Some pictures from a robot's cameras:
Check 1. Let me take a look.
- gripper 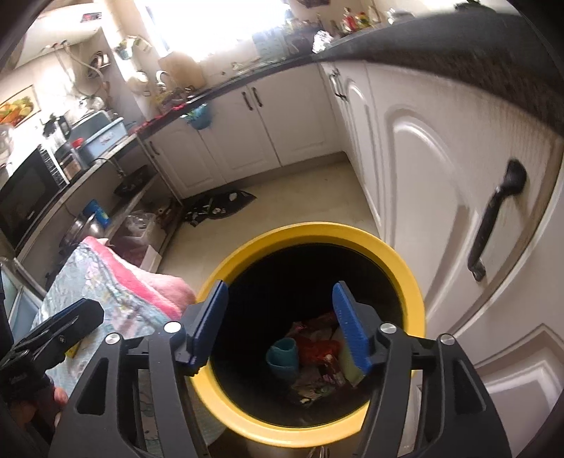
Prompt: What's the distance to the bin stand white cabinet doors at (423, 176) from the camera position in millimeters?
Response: 249

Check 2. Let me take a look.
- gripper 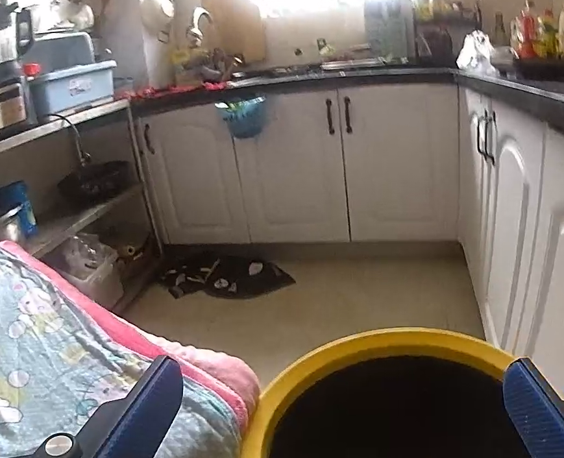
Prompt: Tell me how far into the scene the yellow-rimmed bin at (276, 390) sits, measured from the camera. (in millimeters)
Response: 342

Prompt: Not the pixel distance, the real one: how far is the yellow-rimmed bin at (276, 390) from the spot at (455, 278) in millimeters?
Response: 1176

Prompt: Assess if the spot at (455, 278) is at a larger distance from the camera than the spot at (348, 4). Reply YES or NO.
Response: NO

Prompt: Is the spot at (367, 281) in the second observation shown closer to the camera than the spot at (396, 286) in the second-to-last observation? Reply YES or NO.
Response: NO

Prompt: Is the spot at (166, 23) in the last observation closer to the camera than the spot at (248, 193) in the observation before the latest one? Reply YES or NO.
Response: NO

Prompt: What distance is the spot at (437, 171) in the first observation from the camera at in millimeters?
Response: 200

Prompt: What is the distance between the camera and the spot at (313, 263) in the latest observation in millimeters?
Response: 1615

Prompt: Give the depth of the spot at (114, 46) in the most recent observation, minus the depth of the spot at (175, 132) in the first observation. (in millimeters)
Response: 526

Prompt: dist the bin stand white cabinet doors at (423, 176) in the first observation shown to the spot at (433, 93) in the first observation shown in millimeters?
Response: 132

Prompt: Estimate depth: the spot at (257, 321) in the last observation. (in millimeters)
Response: 1325

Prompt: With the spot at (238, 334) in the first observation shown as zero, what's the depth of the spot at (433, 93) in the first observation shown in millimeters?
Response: -153

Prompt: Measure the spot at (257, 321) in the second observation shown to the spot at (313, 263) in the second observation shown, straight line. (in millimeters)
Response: 397

